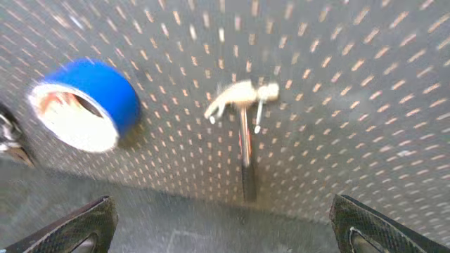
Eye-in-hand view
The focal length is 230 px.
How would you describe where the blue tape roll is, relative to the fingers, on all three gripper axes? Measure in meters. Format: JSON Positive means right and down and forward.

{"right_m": -0.141, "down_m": -0.011, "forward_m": 0.152}

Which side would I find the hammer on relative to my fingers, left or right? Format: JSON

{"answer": "right"}

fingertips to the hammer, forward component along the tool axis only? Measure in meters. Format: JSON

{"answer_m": 0.147}

